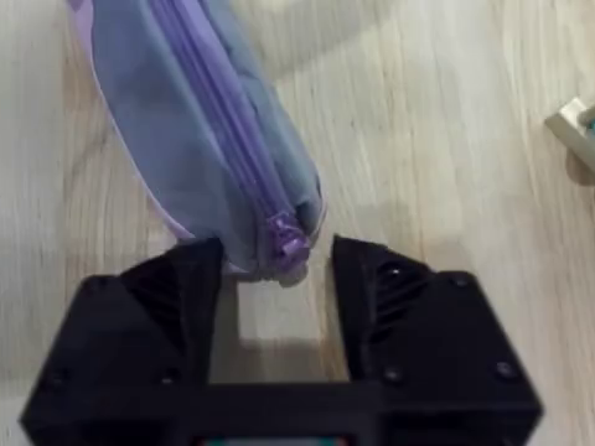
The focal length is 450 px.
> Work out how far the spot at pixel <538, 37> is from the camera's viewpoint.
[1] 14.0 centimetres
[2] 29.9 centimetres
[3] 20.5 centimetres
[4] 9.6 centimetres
2
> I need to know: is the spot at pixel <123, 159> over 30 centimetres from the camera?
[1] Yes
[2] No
2
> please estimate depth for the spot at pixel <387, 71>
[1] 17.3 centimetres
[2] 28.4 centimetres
2
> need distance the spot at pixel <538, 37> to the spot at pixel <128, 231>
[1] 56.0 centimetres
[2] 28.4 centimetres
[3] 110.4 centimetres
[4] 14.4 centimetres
2
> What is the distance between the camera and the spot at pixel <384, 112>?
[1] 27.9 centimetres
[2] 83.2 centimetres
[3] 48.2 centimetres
1
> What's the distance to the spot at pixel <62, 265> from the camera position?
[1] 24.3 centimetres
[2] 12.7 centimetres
1
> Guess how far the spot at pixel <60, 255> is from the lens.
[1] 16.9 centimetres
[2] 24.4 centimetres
2
